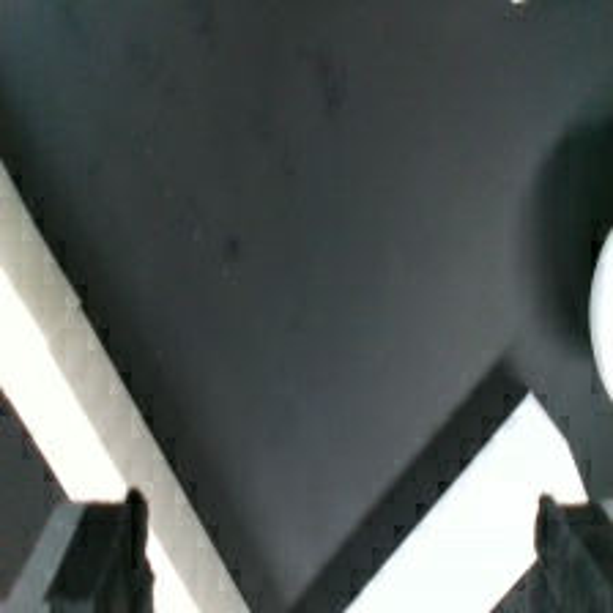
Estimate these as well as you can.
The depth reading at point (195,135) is 0.186m.
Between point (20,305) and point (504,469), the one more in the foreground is point (20,305).
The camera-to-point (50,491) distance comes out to 0.211m.
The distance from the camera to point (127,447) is 0.190m.
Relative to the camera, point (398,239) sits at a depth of 0.197m.
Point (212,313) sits 0.199m from the camera.
